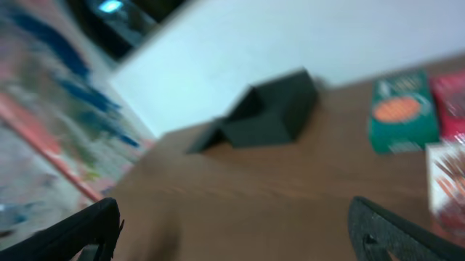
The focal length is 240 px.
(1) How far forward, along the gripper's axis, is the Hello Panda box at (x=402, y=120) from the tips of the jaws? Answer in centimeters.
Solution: 23.5 cm
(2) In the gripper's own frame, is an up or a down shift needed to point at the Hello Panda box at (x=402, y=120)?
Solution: down
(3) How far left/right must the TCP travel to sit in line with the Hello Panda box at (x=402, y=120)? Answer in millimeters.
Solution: 242 mm to the right
